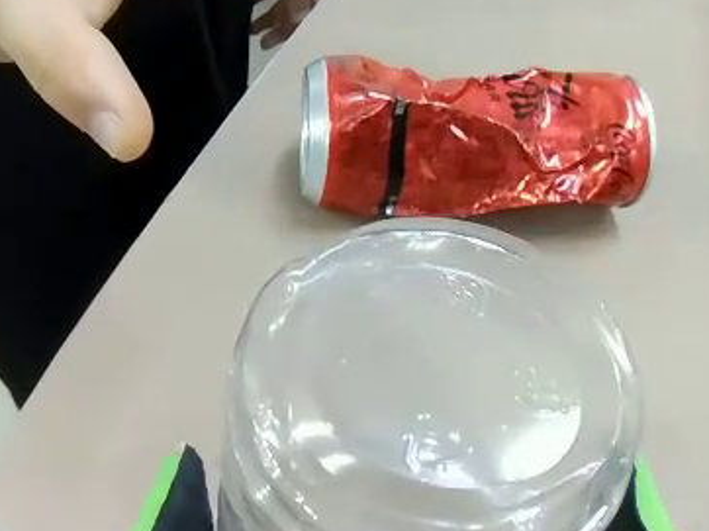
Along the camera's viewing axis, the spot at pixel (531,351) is 12 cm out.
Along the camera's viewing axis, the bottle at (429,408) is 11 cm out.
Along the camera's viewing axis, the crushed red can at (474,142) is 24 cm out.
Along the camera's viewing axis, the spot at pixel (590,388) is 11 cm out.
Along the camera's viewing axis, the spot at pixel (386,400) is 11 cm out.
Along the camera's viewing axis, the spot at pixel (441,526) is 10 cm out.
